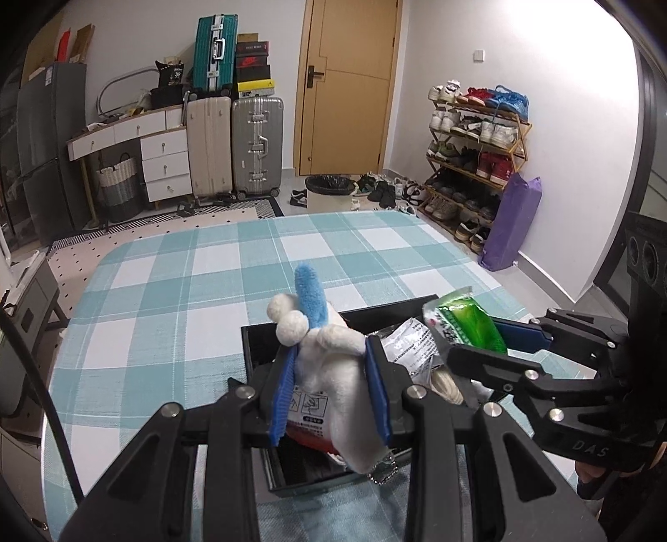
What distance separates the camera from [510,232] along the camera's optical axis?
110.6 centimetres

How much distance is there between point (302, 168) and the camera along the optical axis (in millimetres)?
2220

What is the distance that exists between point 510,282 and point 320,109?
200.0cm

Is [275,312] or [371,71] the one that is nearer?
[275,312]

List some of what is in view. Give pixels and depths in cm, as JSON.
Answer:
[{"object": "red-and-white packet", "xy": [308, 412], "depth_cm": 13.2}, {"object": "white plush toy", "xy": [334, 366], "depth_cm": 10.8}, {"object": "black tray", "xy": [258, 345], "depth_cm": 18.8}, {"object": "checked counter", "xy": [167, 299], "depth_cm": 28.8}, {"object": "green packet", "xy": [467, 321], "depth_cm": 13.7}, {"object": "silver pouch", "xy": [406, 342], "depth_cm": 20.2}]

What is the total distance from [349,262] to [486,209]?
129.6 cm

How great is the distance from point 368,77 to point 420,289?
2.376m

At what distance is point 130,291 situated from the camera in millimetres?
287

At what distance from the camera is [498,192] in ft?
4.192

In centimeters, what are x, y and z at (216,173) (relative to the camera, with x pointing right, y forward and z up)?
(-78.9, 152.8, 71.3)

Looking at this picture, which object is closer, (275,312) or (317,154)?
(275,312)

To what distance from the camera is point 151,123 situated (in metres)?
1.116

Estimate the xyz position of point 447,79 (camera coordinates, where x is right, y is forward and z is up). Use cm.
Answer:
(90.5, 140.3, 154.3)

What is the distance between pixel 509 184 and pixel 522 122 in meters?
0.421

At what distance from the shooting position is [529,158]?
1050mm

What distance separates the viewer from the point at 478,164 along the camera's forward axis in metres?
1.216

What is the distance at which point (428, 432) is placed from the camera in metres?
0.059
